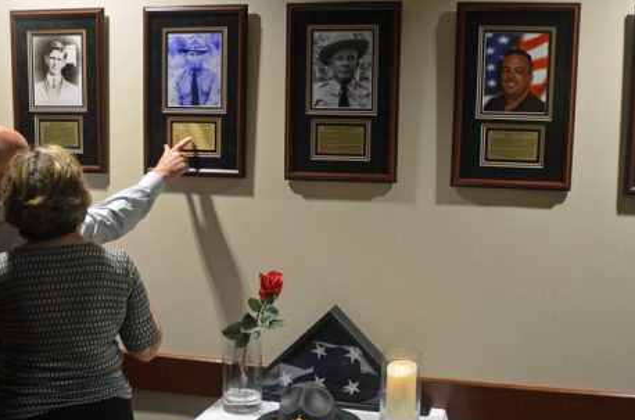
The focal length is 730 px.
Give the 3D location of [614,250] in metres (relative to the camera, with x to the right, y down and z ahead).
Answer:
(0.83, 0.11, 2.01)

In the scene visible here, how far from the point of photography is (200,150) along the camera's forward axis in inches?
89.8

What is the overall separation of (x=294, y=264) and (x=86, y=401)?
0.82 metres

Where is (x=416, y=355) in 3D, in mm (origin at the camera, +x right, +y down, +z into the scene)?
(278, 409, 2029)

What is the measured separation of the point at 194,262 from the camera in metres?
2.34

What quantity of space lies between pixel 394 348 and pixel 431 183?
49 centimetres

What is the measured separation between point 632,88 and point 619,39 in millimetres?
138

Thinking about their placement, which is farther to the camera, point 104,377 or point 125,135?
point 125,135

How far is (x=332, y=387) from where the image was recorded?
2147 mm

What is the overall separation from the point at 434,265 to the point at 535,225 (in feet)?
1.03

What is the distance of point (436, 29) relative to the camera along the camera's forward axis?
6.84 feet

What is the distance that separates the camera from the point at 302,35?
2169 millimetres

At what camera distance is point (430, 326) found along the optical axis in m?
2.15

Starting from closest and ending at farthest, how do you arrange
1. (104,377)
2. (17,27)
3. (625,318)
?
(104,377) → (625,318) → (17,27)

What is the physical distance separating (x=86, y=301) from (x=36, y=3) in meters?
1.25

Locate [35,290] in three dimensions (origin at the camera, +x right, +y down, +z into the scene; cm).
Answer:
(-58, 17, 155)

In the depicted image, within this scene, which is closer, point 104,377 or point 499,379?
point 104,377

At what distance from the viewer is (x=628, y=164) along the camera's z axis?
1.97 metres

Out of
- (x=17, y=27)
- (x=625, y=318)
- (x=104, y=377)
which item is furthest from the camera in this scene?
(x=17, y=27)

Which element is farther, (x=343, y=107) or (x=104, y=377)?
(x=343, y=107)

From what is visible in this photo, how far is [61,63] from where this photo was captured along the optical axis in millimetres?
2366

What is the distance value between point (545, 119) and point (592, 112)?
13cm

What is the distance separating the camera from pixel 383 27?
2.10 meters
